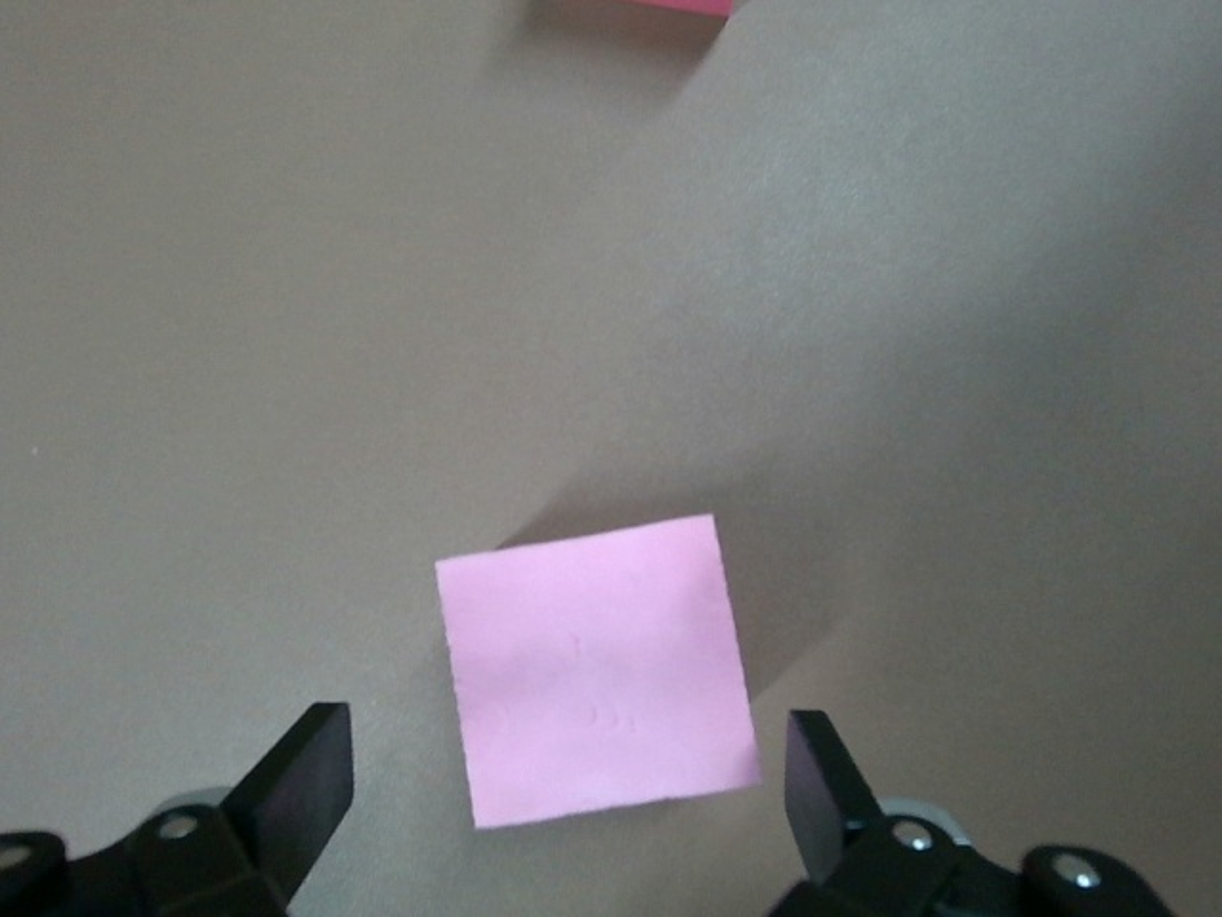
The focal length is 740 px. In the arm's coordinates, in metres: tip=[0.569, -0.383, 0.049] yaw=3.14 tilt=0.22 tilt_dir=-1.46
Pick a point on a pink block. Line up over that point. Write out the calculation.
Pink block: pixel (594, 667)
Where the gripper would land: (570, 746)
Gap right in the picture ≈ 0.006 m
Gap up in the picture ≈ 0.018 m
Picture right, in the arm's axes = (cos(yaw), sin(yaw)) = (cos(3.14), sin(3.14)) = (-1.000, 0.002)
Picture up, in the arm's axes = (-sin(yaw), cos(yaw)) = (-0.002, -1.000)
Move = gap right × picture right + gap up × picture up = 0.006 × (-1.000, 0.002) + 0.018 × (-0.002, -1.000) = (-0.006, -0.018) m
Goal = tip + move = (0.569, -0.383) + (-0.006, -0.018) = (0.563, -0.401) m
Distance to move = √((-0.006)² + (-0.018)²) = 0.019 m
Lined up before the move (within 0.02 m)? 0.019 < 0.02, so yes
